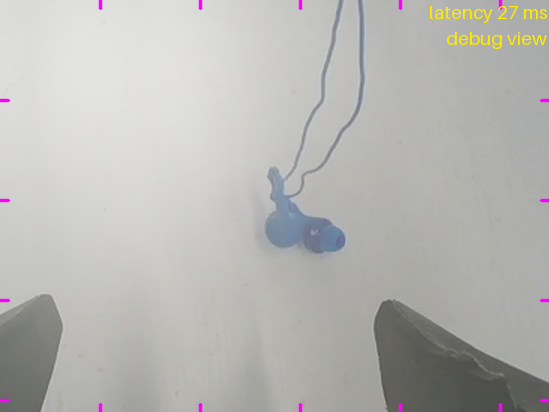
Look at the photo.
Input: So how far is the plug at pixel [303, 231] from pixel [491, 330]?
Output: 10.3 centimeters
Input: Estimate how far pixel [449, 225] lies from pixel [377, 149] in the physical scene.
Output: 5.2 centimeters
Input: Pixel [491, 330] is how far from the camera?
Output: 28.3 centimeters
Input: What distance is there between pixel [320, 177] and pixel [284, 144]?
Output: 2.4 centimeters
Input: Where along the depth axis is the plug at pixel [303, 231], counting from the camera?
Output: 27.2 centimeters
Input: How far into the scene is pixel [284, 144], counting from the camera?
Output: 29.3 centimeters
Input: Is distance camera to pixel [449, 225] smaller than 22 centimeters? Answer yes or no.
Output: No
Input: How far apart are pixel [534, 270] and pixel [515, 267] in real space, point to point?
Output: 1.0 centimeters
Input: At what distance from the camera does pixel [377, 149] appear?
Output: 30.2 centimeters
